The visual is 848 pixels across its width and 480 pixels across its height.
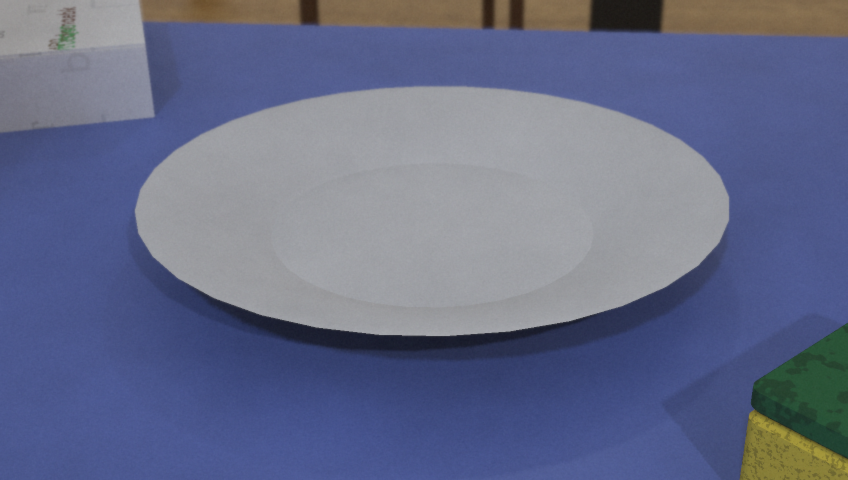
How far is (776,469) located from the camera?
21.1 centimetres

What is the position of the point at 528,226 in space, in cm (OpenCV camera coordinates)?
(3.0, -0.4, 32.2)

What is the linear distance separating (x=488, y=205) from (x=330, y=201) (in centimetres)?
4.7

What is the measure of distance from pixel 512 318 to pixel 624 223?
7.3cm

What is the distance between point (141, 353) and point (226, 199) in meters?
0.067

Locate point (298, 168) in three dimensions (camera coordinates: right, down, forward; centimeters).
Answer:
(-3.9, -2.2, 35.1)

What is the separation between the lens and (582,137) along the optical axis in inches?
14.10

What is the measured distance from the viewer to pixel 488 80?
447mm

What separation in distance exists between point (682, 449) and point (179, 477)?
104 mm

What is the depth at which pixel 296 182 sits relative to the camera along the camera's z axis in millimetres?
346

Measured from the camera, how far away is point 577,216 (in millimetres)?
327

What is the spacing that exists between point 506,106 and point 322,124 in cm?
6.2

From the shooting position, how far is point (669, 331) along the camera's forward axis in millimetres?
278

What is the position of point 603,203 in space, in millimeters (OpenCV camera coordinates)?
(52, -11, 329)

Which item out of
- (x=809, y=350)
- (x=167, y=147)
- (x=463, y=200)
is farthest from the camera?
(x=167, y=147)

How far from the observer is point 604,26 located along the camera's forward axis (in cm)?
291.6

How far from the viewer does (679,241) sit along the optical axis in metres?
0.288

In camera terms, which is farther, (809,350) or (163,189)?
(163,189)

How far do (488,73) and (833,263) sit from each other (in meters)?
0.185

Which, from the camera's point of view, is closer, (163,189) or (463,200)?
(163,189)

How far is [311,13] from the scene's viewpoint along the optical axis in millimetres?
2018

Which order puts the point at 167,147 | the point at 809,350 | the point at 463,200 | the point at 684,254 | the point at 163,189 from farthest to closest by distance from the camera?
the point at 167,147 → the point at 463,200 → the point at 163,189 → the point at 684,254 → the point at 809,350
